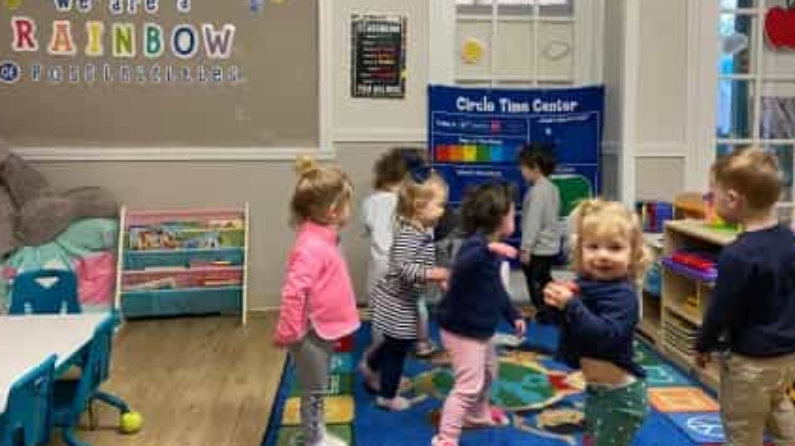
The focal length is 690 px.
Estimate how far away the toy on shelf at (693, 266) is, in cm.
312.3
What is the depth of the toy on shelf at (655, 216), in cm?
393.8
